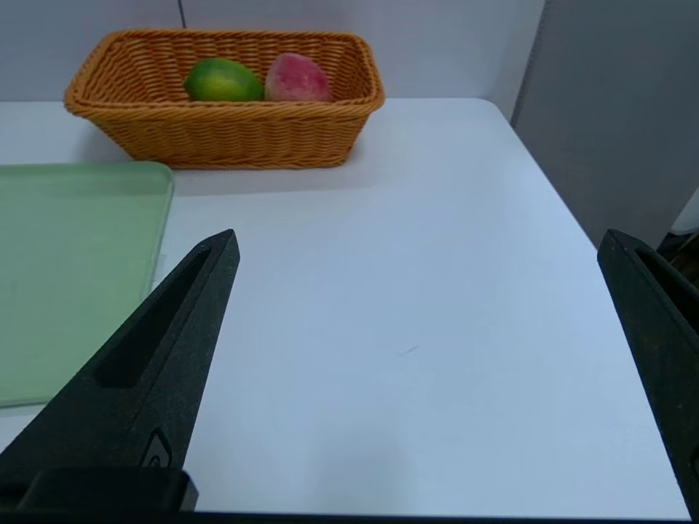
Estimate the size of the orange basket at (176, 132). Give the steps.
Physical size ≈ 28.4 cm
Edge pixels: (65, 96), (382, 103)
Size in pixels = √((382 − 65)² + (103 − 96)²) = 317 px
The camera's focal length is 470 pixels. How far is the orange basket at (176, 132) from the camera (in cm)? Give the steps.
Depth = focal length × physical size / size in pixels = 470 × 28.4 / 317 = 42.1 cm
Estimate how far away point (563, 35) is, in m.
0.759
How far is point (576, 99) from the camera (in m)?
0.809
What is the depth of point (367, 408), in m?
0.317
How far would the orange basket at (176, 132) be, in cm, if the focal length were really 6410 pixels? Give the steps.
Depth = focal length × physical size / size in pixels = 6410 × 28.4 / 317 = 574.3 cm
